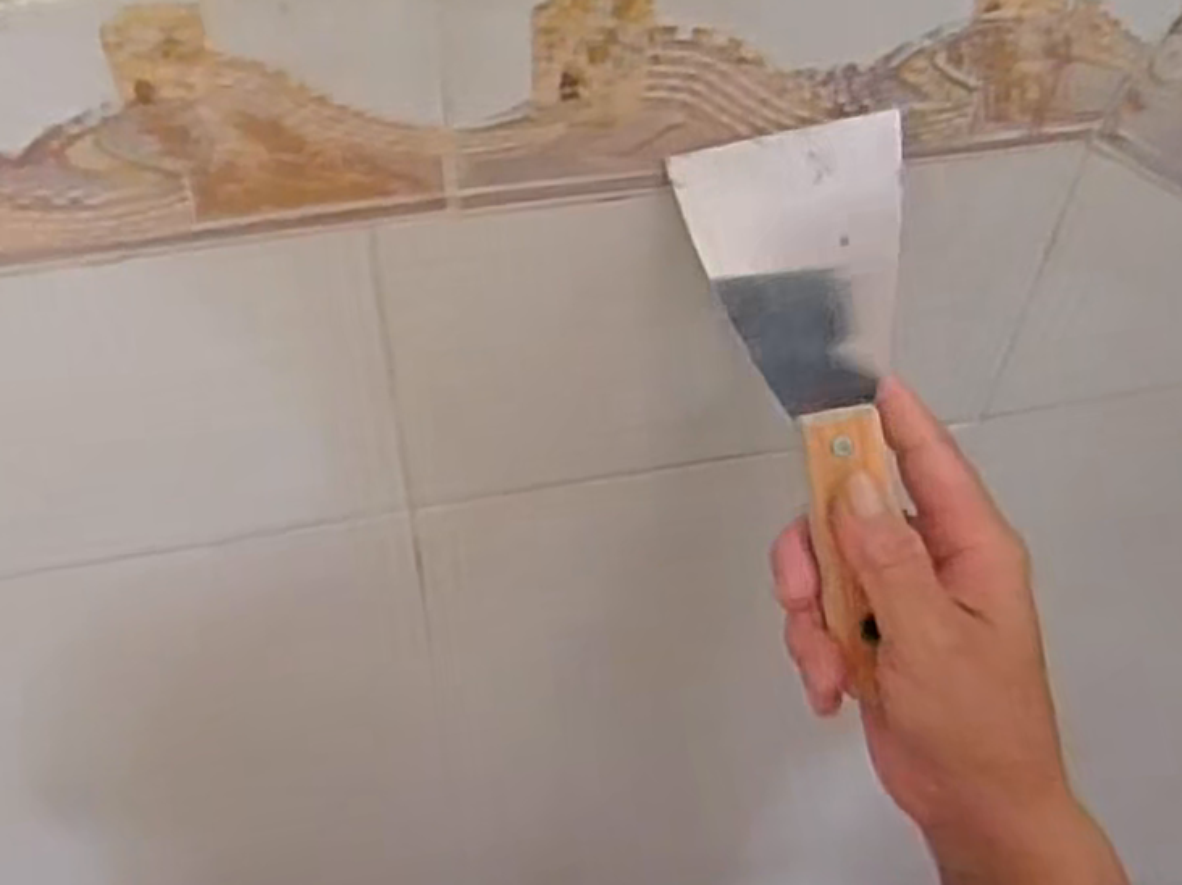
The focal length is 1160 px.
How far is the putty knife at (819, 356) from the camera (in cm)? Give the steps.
Opposite edges: (747, 139), (868, 697)
Physical size across the line of sight ≈ 17.8 cm
Apparent size = √((868 − 747)² + (697 − 139)²) = 571 px
Depth = focal length × physical size ÷ apparent size = 1160 × 17.8 ÷ 571 = 36.2 cm
